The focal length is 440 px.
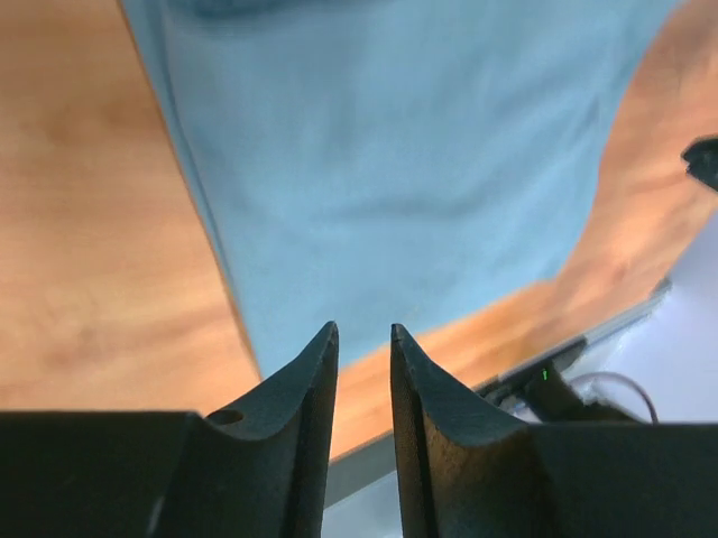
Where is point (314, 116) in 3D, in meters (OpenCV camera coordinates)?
(-0.021, -0.063, 0.176)

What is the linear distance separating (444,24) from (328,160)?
0.073m

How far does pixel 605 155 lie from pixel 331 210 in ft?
0.774

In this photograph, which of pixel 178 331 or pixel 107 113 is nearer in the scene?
pixel 107 113

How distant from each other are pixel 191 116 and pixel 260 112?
0.025 m

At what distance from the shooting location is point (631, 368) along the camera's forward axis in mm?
820

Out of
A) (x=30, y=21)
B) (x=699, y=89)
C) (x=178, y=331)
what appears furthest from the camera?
(x=699, y=89)

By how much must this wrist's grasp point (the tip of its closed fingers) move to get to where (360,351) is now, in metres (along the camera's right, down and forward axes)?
(-0.003, 0.035, 0.156)

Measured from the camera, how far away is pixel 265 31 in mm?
149

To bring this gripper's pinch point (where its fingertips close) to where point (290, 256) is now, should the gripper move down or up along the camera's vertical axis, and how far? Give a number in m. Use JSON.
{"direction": "up", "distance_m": 0.029}

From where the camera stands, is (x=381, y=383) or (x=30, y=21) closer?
(x=30, y=21)

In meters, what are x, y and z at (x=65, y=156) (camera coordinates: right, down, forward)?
(-0.102, -0.039, 0.147)

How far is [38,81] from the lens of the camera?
13.0cm

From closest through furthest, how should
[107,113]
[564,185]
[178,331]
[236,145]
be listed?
1. [107,113]
2. [236,145]
3. [178,331]
4. [564,185]

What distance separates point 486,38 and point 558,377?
49.7 centimetres

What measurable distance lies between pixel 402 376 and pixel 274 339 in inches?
6.61

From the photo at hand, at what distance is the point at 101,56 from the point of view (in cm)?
13.4

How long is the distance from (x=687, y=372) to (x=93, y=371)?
2.811 ft

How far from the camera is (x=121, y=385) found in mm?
230

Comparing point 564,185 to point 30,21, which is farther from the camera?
point 564,185

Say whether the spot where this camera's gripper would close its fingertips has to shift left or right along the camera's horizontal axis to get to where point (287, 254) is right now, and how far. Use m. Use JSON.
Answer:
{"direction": "left", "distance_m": 0.038}

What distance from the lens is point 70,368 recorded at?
0.205 m

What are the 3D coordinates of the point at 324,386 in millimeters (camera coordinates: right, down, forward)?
(-9, 25, 97)

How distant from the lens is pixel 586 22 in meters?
0.208

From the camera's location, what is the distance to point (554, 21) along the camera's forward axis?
0.200 meters

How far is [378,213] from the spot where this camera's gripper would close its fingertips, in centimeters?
9.0

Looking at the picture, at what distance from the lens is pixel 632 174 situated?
0.372m
